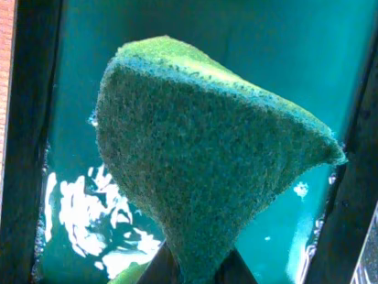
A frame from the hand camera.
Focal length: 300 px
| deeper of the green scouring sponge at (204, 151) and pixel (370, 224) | Pixel (370, 224) |
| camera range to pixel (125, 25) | 16.0 centimetres |
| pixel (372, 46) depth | 17.3 centimetres |
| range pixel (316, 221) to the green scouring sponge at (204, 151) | 15.3 centimetres |
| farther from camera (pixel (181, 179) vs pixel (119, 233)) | Pixel (119, 233) |
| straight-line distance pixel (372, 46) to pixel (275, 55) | 6.0 centimetres |
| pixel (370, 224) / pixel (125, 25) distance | 17.0 centimetres |
